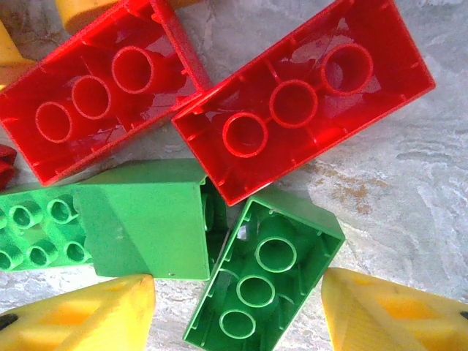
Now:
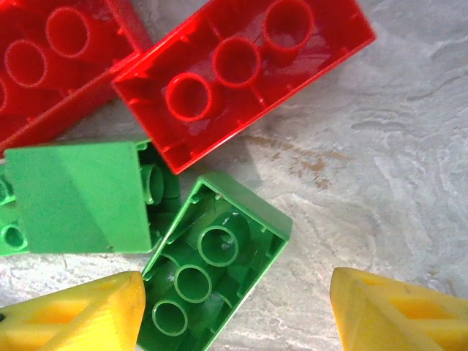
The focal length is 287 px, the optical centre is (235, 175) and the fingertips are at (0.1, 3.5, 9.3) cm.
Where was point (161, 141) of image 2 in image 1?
[216, 175]
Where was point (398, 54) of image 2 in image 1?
[449, 88]
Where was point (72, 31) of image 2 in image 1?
[137, 69]
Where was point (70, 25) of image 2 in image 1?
[135, 63]
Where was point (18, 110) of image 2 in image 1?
[81, 136]
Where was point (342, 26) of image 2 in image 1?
[399, 71]
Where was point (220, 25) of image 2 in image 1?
[278, 67]
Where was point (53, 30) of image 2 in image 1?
[119, 67]
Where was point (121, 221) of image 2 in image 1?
[181, 251]
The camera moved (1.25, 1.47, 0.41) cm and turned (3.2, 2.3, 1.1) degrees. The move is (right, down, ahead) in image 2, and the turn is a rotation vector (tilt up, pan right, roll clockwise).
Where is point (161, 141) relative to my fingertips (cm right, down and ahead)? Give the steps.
Match in image 1: (216, 175)
Lens distortion: small
Without the rotation = (216, 175) rotated by (-3.2, -2.3, -1.1) degrees = (205, 192)
Parallax in y = 192 - 141 = 51 px
Pixels from centre = 192 - 175 = 17 px
Depth = (focal length * move down - pixels from centre * move ahead) / parallax = (287 * 1.47 - 17 * 0.41) / 51 = (421.89 - 6.97) / 51 = 414.92 / 51 = 8.1 cm
Right of the camera = (x - centre x) * depth / focal length = (161 - 235) * 8.1 / 287 = -2.1 cm
Down from the camera = (y - centre y) * depth / focal length = (141 - 175) * 8.1 / 287 = -1.0 cm
Offset = (right, down, depth) - fingertips = (-2.1, -1.0, 8.1) - (0.1, 3.5, 9.3) = (-2.2, -4.5, -1.2) cm
If I closed now, would that point be between the fingertips? no
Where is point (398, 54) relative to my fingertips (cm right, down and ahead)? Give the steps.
Match in image 1: (449, 88)
Lens distortion: small
Without the rotation = (449, 88) rotated by (-3.2, -2.3, -1.1) degrees = (427, 104)
Parallax in y = 104 - 54 = 50 px
Pixels from centre = 104 - 175 = -71 px
Depth = (focal length * move down - pixels from centre * move ahead) / parallax = (287 * 1.47 - (-71) * 0.41) / 50 = (421.89 - (-29.11)) / 50 = 451 / 50 = 9.0 cm
Right of the camera = (x - centre x) * depth / focal length = (398 - 235) * 9.0 / 287 = 5.1 cm
Down from the camera = (y - centre y) * depth / focal length = (54 - 175) * 9.0 / 287 = -3.8 cm
Offset = (right, down, depth) - fingertips = (5.1, -3.8, 9.0) - (0.1, 3.5, 9.3) = (5.0, -7.3, -0.3) cm
If I closed now, would that point be between the fingertips? no
